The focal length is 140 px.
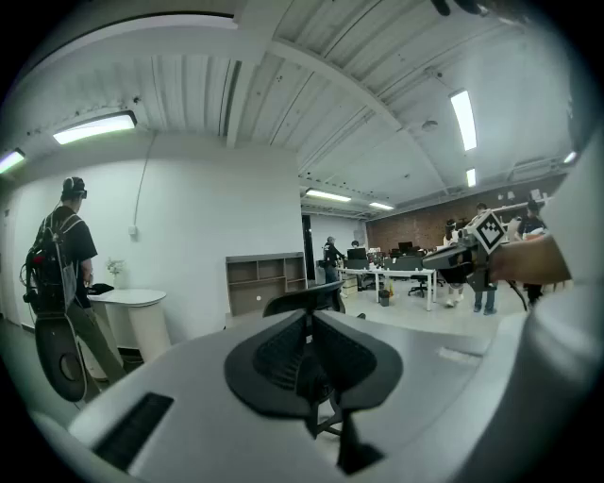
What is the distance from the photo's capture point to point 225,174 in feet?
5.025

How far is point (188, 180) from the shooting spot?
1310 mm

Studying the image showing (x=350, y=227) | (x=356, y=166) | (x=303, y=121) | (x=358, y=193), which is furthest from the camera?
(x=350, y=227)

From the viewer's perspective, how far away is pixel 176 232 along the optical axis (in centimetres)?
121.4

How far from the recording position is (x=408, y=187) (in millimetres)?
3429

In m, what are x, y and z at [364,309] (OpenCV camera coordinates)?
(1.292, 1.445, 2.705)

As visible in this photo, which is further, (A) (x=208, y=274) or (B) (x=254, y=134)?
(B) (x=254, y=134)

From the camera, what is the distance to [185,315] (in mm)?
1150

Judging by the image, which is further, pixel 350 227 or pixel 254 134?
pixel 350 227

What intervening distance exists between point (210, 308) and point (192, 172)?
5.187 feet

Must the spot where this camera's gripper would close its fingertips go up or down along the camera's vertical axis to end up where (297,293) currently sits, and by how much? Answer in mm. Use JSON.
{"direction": "down", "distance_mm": 109}

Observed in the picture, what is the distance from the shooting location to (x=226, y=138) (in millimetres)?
1563

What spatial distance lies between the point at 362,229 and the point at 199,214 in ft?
19.882

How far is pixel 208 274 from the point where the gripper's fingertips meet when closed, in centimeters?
162.7

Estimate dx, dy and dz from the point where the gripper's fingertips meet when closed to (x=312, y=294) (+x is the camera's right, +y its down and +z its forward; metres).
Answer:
(0.023, 0.121, 0.337)

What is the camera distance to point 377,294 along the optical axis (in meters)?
2.945

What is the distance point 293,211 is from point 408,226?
481.4cm

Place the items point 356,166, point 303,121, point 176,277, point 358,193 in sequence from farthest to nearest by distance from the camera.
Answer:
point 358,193
point 356,166
point 303,121
point 176,277

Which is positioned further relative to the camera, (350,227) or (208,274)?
(350,227)

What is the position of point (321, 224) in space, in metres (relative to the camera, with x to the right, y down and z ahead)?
(0.659, -0.641, 5.167)

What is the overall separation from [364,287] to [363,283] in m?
0.403

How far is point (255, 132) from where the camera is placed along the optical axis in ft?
5.371

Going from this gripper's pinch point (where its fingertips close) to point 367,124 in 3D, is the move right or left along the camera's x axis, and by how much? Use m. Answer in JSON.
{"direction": "right", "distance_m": 0.881}

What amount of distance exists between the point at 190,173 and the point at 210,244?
0.906 m

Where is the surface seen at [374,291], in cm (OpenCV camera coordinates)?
(213.1, 149.6, 391.6)

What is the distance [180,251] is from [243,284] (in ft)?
2.501

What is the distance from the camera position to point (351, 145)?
203.1 cm
